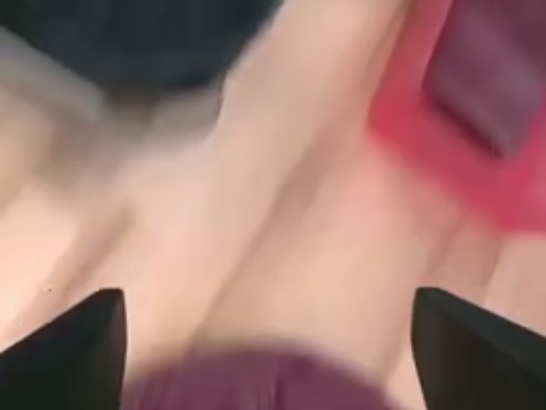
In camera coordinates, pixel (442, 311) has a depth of 10 cm.
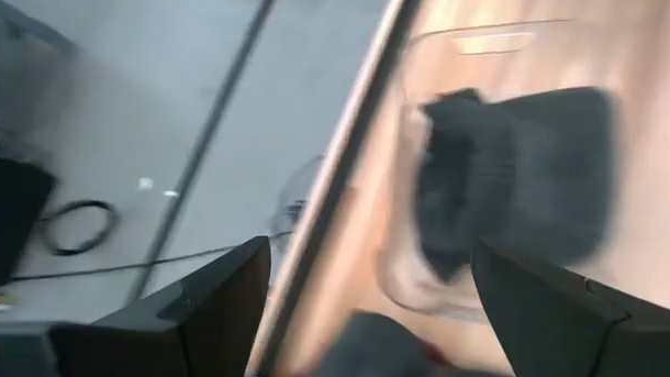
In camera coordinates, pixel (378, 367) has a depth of 29 cm.
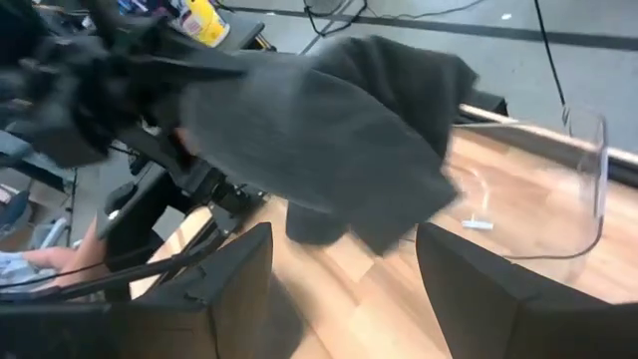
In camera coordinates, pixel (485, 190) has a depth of 44 cm.
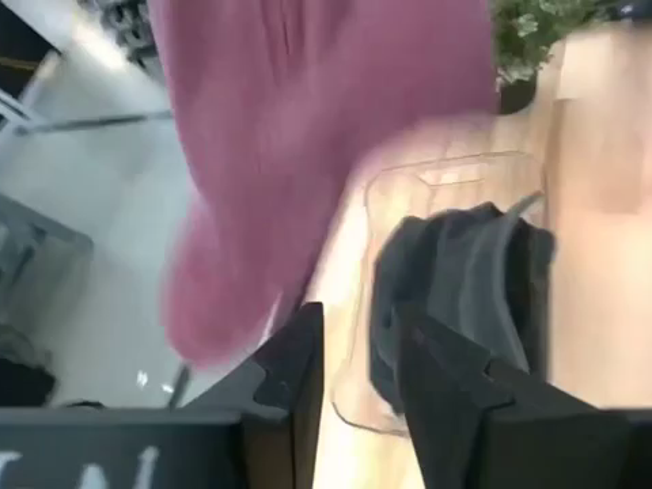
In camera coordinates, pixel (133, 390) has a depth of 183 cm.
